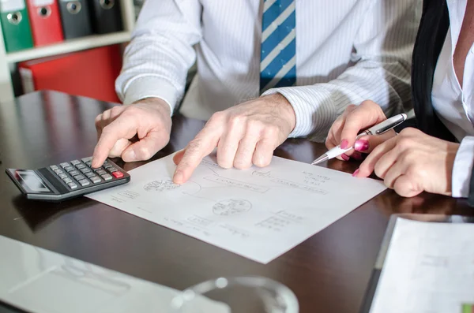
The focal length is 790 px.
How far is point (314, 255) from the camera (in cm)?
78.7
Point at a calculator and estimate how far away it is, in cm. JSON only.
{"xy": [68, 179], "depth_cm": 93.7}
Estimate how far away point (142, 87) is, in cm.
124.3
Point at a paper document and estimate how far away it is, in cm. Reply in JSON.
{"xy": [242, 203], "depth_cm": 88.3}
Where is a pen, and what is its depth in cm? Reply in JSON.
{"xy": [365, 132], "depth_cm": 99.5}
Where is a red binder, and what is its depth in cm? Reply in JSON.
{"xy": [76, 73], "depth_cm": 200.0}
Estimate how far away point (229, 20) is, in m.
1.351
